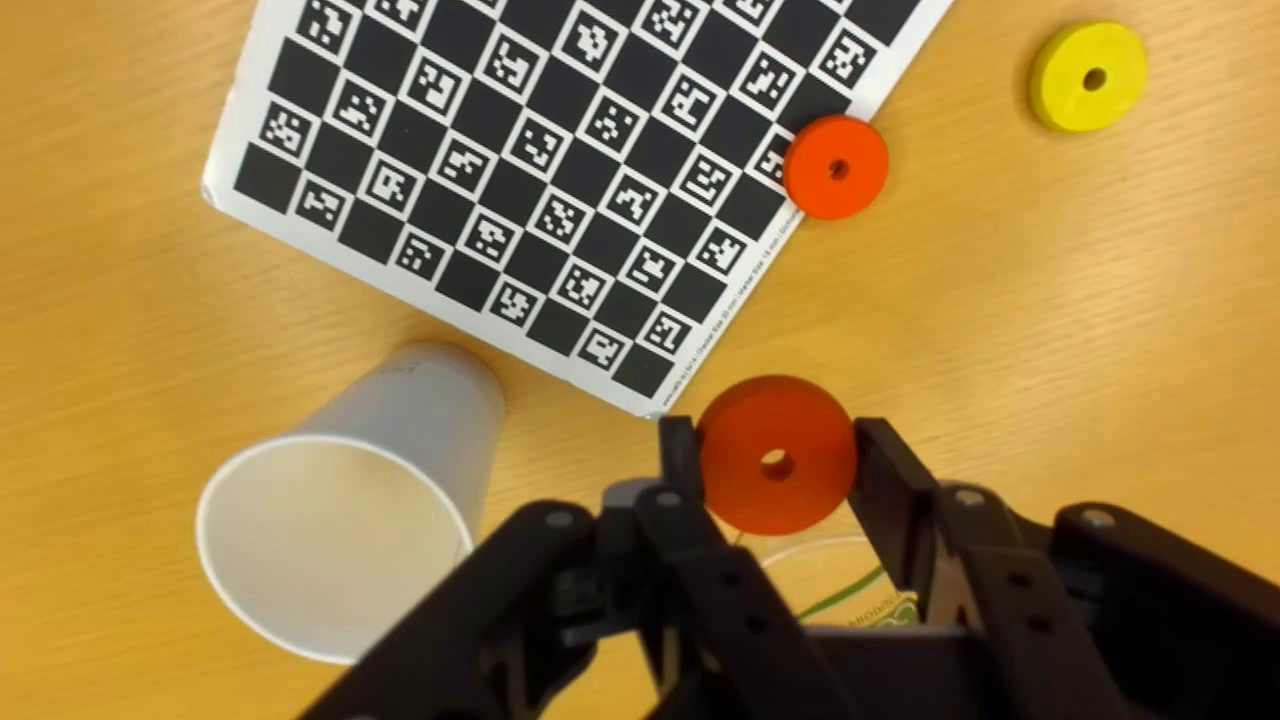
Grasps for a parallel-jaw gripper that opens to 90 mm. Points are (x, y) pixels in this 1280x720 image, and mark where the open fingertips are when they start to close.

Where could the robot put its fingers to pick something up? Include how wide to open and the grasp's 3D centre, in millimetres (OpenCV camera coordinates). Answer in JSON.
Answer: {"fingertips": [[778, 228], [888, 96]], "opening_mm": 58, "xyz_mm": [69, -73, 268]}

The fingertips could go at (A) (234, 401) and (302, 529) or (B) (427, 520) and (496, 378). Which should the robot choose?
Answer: B

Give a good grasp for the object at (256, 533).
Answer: [[226, 439], [411, 605]]

